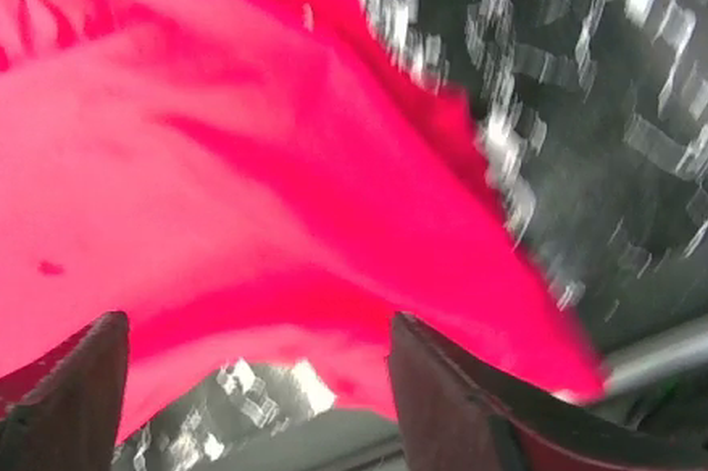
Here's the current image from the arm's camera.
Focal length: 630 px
Query: Please estimate the fingertips' distance from the red cloth @ (218, 168).
Result: 9.4 inches
